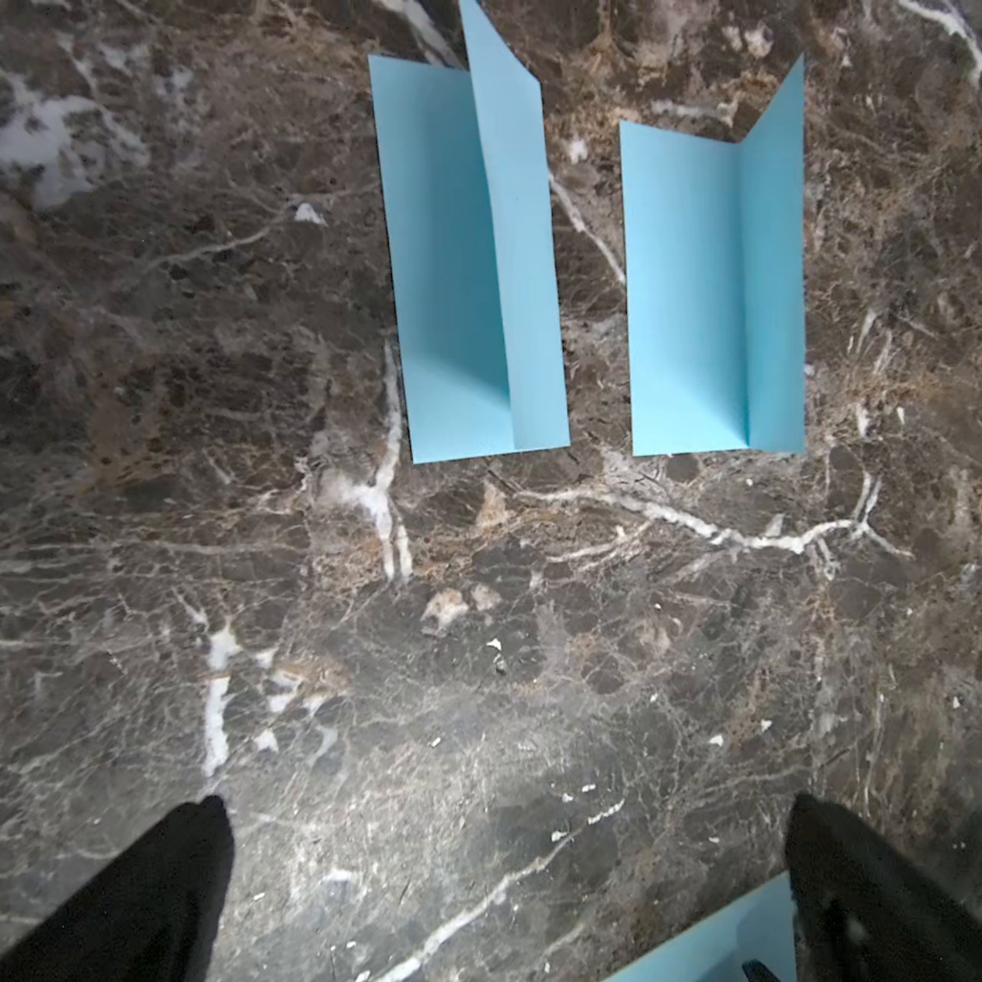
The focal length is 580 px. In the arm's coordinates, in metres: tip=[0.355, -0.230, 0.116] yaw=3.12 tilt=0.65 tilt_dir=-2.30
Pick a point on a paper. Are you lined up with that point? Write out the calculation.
Paper: at (461, 123)
Spot straight below the gripper: (375, 672)
Error right in the image ≈ 0.026 m
Error up in the image ≈ 0.169 m
Image right, in the arm's axes = (cos(yaw), sin(yaw)) = (cos(3.12), sin(3.12)) = (-1.000, 0.022)
Image up, in the arm's axes = (-sin(yaw), cos(yaw)) = (-0.022, -1.000)
Move = error right × image right + error up × image up = 0.026 × (-1.000, 0.022) + 0.169 × (-0.022, -1.000) = (-0.030, -0.168) m
New position = tip + move = (0.355, -0.230) + (-0.030, -0.168) = (0.325, -0.398) m
Length of the move = √((-0.030)² + (-0.168)²) = 0.171 m
Lined up (within 0.02 m)? 0.171 ≥ 0.02, so no
